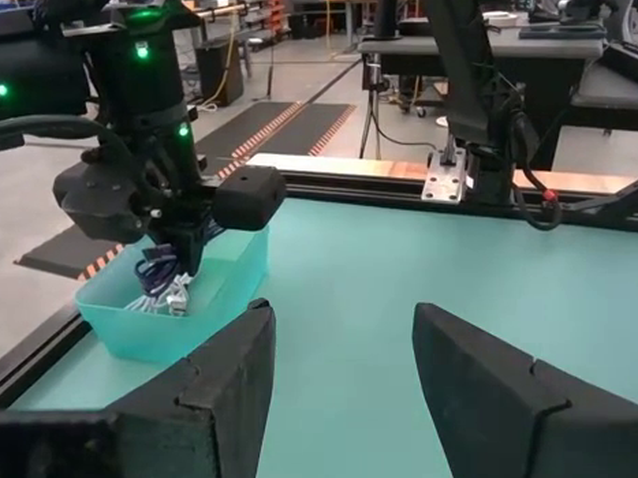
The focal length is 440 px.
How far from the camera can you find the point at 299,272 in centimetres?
49.4

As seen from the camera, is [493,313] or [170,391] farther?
[493,313]

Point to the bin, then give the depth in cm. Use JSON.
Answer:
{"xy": [208, 314], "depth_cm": 36.0}

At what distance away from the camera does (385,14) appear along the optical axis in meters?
0.939

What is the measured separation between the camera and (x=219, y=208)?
1.037 feet

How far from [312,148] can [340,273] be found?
2807 mm

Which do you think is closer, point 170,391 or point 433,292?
point 170,391

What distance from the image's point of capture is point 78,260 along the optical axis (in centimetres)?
211.0

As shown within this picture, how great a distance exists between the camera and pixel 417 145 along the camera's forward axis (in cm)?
323.2

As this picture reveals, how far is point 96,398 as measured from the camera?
1.177 feet

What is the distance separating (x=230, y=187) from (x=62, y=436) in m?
0.295

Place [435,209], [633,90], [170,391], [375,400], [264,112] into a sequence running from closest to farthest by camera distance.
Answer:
[170,391], [375,400], [435,209], [633,90], [264,112]

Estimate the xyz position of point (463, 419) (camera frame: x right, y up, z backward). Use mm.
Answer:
(26, -33, -81)

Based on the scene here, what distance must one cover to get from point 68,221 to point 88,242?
318 mm

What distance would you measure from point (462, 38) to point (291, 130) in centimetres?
320.3

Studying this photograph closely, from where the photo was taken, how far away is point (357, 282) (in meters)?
0.474

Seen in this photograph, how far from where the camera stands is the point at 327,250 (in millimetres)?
530

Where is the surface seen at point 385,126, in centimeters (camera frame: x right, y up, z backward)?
(54.2, 92.0, -363.9)
